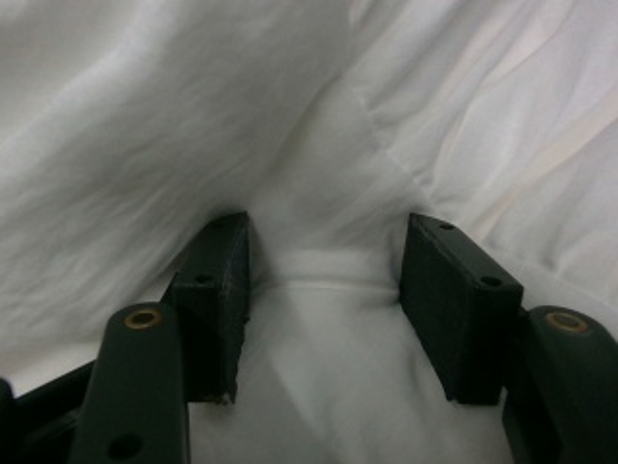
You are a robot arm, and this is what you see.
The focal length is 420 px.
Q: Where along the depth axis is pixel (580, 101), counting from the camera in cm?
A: Roughly 13.7 cm.
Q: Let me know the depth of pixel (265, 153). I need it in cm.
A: Around 11.9 cm.
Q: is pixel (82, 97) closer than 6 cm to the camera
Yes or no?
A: No
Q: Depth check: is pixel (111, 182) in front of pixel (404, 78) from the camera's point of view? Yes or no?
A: Yes
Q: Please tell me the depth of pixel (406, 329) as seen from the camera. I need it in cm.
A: About 10.3 cm.
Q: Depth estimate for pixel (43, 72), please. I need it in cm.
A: 10.7 cm from the camera.
